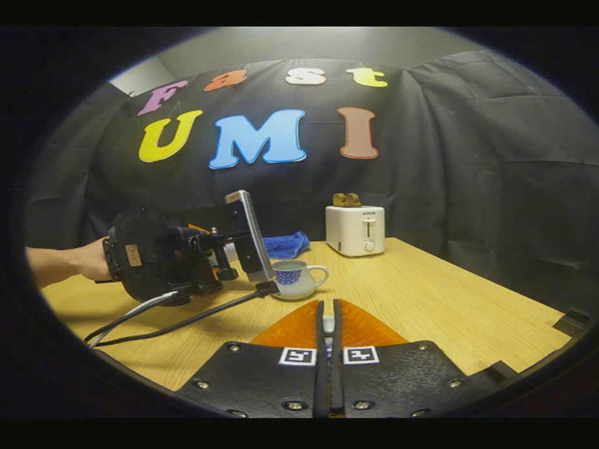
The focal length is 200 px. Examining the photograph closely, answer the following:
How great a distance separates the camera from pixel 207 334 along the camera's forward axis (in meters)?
0.198

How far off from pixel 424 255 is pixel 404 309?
1.099 ft

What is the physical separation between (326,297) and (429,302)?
7.37 inches

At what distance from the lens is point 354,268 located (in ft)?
1.460

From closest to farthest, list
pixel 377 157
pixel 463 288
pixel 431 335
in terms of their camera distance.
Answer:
pixel 431 335, pixel 463 288, pixel 377 157

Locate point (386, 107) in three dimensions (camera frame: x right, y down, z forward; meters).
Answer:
(0.360, -0.596, 0.614)

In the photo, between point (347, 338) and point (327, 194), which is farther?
point (327, 194)

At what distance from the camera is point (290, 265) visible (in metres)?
0.339

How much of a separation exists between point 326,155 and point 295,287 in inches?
21.98

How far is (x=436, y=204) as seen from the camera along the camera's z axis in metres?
0.536

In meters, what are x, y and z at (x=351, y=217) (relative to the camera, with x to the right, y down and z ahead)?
(0.137, -0.022, 0.509)

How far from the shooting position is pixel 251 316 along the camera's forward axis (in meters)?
0.260

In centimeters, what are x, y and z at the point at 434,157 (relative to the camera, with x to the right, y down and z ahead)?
(45.7, -27.8, 50.0)

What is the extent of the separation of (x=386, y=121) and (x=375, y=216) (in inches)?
20.27

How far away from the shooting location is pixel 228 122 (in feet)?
2.101

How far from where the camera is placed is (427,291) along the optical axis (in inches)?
11.05

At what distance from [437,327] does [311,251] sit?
19.04 inches

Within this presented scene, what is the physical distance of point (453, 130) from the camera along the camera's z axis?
1.262ft

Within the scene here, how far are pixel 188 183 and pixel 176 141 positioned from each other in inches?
10.85

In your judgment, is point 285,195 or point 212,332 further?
point 285,195

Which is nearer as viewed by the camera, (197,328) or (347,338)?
(347,338)

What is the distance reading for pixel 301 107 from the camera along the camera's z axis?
629 millimetres

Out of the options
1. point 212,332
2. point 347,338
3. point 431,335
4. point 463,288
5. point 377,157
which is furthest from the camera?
point 377,157
